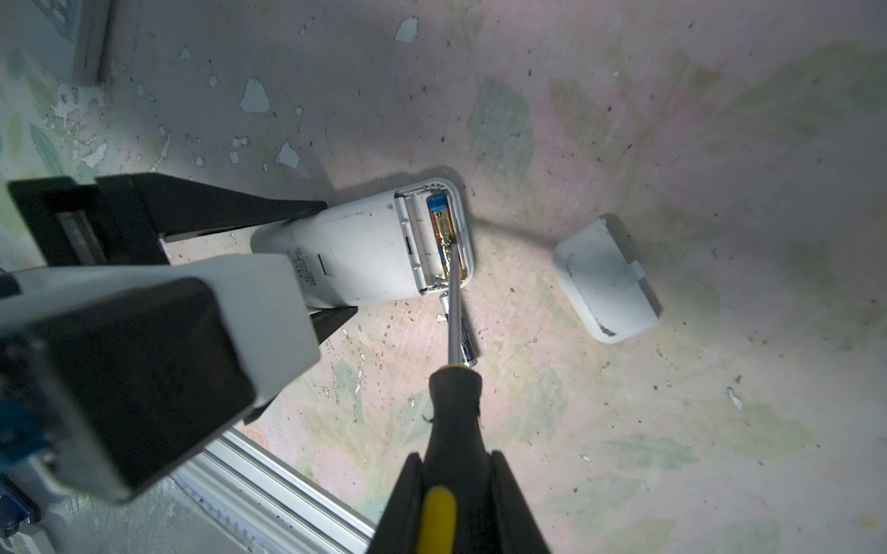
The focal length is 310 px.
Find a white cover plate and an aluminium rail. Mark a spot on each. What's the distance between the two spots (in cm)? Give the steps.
White cover plate: pixel (604, 278), depth ≈ 14.5 cm
Aluminium rail: pixel (269, 478), depth ≈ 27.9 cm
Difference in the image plane ≈ 28.6 cm
Depth difference = 27.9 − 14.5 = 13.4 cm
Straight-line distance = √(difference in the image plane² + depth difference²) = √(28.6² + 13.4²) = 31.6 cm
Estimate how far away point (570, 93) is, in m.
0.138
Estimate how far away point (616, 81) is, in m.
0.133
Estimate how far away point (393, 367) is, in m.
0.206
